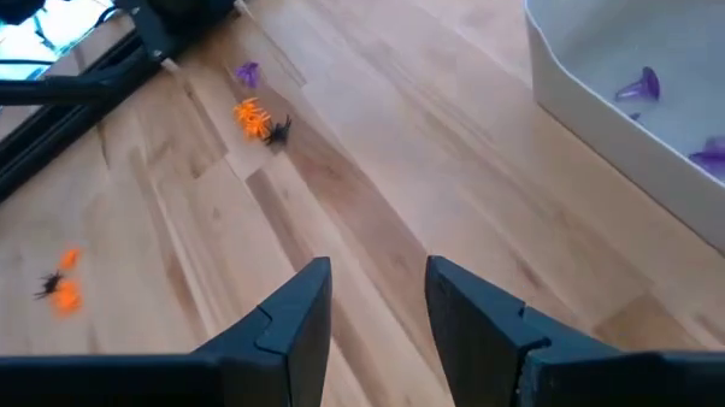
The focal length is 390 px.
From the camera's view, which way, left or right, would the gripper need to slide to meet the black spider seen at (x=52, y=278)?
=> Left
To turn away from the white bin seen at (x=606, y=31), should the wrist camera pan left or right?
=> Left
